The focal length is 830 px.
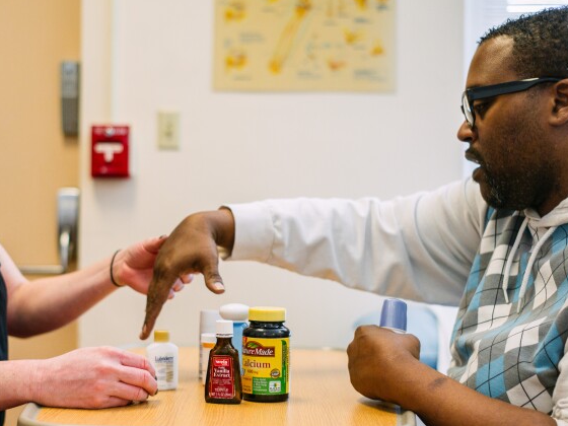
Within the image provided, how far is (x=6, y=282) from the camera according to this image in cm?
208

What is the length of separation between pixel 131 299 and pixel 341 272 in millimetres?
1078

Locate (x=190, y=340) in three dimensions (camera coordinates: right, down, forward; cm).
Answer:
(-33, 44, 289)

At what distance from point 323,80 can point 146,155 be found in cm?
66

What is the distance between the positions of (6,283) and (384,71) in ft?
4.88

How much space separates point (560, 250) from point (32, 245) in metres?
2.13

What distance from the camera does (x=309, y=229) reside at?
200 cm

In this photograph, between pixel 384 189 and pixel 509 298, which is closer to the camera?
pixel 509 298

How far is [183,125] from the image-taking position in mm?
2874

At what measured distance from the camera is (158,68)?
286 centimetres

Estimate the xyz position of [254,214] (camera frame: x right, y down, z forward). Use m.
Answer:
(-0.07, 0.00, 1.96)

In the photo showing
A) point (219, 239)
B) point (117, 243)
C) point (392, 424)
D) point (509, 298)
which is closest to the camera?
point (392, 424)

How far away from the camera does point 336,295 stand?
289 centimetres

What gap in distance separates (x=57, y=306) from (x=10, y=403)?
0.68m

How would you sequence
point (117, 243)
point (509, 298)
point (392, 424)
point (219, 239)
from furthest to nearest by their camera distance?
1. point (117, 243)
2. point (219, 239)
3. point (509, 298)
4. point (392, 424)

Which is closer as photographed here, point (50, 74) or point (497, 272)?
point (497, 272)

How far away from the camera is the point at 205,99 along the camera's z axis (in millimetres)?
2879

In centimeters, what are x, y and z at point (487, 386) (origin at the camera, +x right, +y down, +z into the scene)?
(35, 30, 147)

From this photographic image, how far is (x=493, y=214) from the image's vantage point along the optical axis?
181cm

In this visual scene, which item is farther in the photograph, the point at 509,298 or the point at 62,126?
the point at 62,126

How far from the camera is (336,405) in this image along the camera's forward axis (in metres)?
1.48

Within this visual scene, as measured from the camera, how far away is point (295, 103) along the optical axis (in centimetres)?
289

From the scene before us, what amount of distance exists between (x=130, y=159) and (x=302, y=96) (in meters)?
0.63
